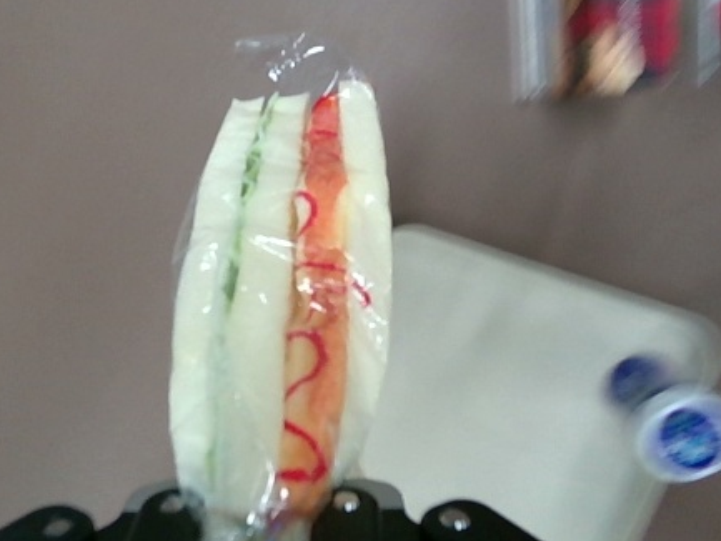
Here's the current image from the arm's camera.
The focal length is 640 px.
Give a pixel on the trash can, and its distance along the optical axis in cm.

I can't spot any trash can.

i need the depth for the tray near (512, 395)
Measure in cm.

It's about 49.1 centimeters away.

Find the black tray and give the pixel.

I don't see the black tray anywhere in the frame.

